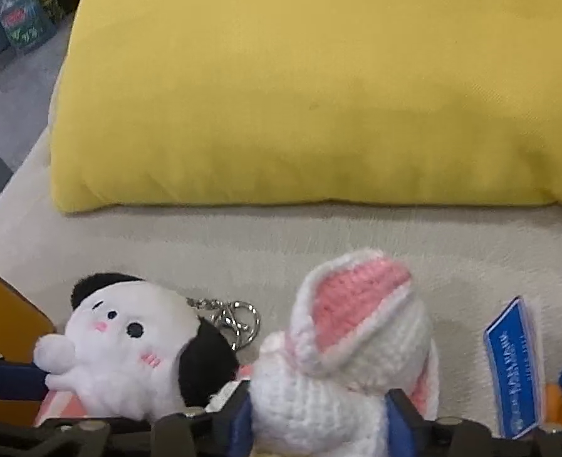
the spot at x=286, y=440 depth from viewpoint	11.1 cm.
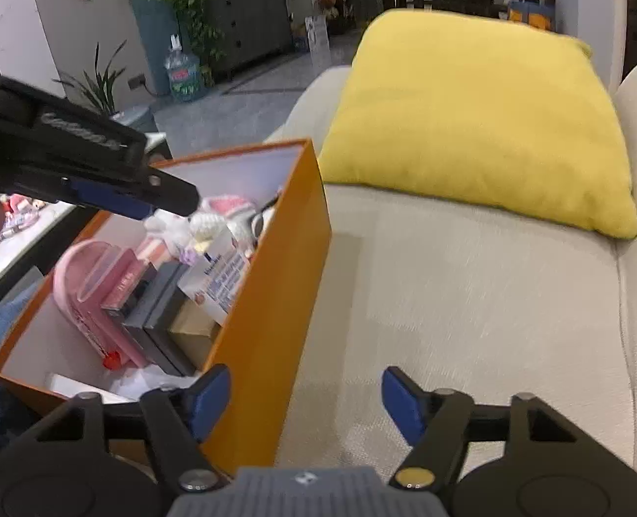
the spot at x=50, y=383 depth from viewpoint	24.7 cm.
